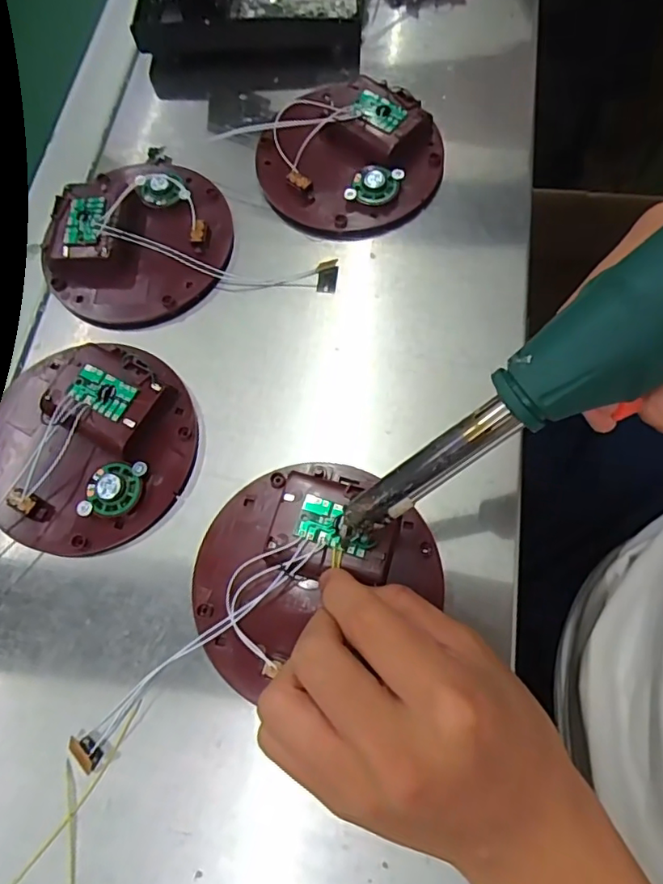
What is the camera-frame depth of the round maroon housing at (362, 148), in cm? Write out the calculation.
Edges: (255, 157), (444, 157)
Actual size across the line of sight ~ 12.1 cm
Size in pixels = 444 - 255 = 189 px
Focal length ~ 560 px
Depth = focal length * actual size / size in pixels = 560 * 12.1 / 189 = 35.9 cm
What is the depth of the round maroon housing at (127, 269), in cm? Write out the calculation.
Edges: (42, 239), (234, 239)
Actual size across the line of sight ~ 12.1 cm
Size in pixels = 234 - 42 = 192 px
Depth = focal length * actual size / size in pixels = 560 * 12.1 / 192 = 35.3 cm
